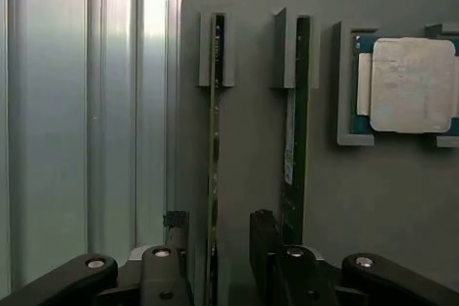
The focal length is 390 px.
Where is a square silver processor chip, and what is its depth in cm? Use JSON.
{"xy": [408, 86], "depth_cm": 17.5}
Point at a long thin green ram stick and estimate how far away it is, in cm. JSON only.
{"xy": [214, 161], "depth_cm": 17.2}
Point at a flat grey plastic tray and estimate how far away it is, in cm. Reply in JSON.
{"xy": [379, 209], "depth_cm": 19.0}
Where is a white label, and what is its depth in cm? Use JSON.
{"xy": [290, 150], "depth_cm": 17.7}
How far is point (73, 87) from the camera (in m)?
0.193
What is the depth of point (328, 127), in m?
0.188
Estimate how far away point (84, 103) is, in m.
0.194
